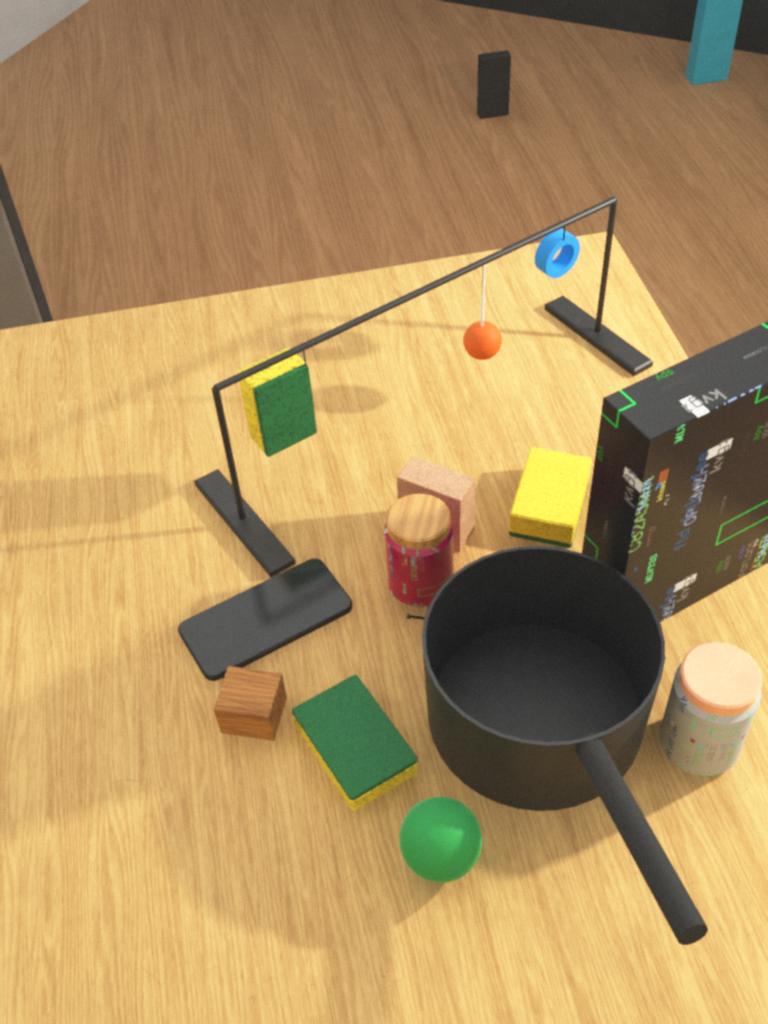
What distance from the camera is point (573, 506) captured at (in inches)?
44.17

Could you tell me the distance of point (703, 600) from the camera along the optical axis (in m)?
1.080

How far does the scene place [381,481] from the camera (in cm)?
120.5

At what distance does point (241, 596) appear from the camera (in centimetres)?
109.8

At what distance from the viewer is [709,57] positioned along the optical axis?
3.524 meters

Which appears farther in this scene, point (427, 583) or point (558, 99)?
point (558, 99)

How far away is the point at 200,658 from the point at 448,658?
0.770ft

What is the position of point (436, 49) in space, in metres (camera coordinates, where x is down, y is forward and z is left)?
(-1.598, 3.831, -0.181)

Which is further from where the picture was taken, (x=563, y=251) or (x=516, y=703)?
(x=563, y=251)

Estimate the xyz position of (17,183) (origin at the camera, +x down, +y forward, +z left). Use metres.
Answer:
(-1.000, 3.375, 1.116)

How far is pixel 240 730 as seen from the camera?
39.12 inches

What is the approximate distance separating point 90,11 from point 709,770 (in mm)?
4076

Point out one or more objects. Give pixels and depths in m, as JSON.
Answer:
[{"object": "block", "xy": [250, 703], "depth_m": 0.976}, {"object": "sponge", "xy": [550, 497], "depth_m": 1.131}]

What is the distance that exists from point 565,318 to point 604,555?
1.541 feet

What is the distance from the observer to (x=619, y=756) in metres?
0.908

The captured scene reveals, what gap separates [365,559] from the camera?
1133 millimetres

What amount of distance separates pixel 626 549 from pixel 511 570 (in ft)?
0.367

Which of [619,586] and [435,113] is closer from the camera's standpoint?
[619,586]
